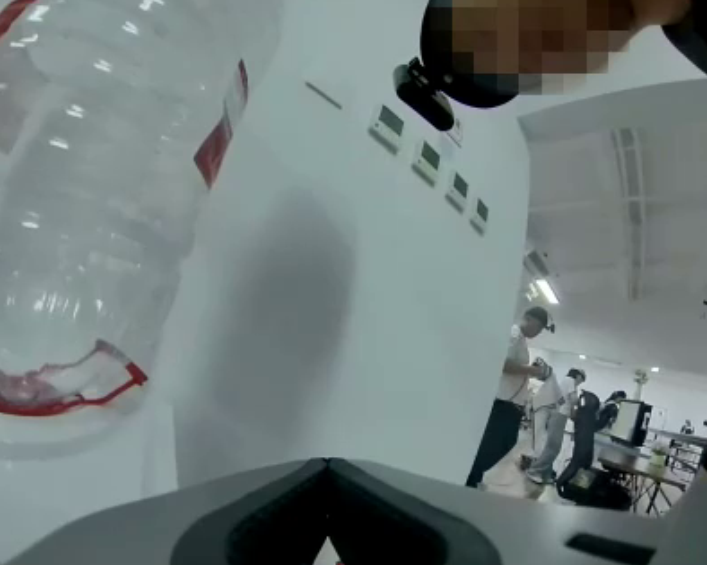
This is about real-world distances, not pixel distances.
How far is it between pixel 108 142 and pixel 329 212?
0.366m

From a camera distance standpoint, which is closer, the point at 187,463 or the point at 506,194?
the point at 187,463

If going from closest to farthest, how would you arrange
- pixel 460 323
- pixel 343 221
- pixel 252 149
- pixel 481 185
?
pixel 252 149, pixel 343 221, pixel 460 323, pixel 481 185

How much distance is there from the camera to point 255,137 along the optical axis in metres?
0.388

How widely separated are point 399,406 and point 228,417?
37.4cm

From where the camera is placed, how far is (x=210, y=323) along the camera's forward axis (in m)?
0.335

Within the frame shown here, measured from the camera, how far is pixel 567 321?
5515 millimetres

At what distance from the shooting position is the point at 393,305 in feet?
1.817

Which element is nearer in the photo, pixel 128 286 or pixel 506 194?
pixel 128 286

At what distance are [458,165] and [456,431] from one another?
0.769 meters

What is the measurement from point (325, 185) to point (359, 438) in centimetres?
48.6

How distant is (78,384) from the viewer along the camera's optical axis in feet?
0.442

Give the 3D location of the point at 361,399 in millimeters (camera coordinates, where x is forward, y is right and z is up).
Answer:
(493, 19, -226)

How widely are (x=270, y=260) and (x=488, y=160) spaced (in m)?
0.831

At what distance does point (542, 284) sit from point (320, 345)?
5790 millimetres

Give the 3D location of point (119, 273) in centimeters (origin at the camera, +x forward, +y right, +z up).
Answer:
(14.8, -15.8, 1.2)

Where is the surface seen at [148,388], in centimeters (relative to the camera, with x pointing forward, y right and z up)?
(27.3, -26.6, -12.9)

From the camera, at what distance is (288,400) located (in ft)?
1.306

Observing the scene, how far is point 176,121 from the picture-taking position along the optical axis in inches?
5.47

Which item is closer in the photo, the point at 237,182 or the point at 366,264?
the point at 237,182

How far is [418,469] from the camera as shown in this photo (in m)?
0.613

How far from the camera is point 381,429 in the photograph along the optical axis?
0.526 meters

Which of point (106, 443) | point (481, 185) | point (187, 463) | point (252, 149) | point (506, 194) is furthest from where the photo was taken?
point (506, 194)
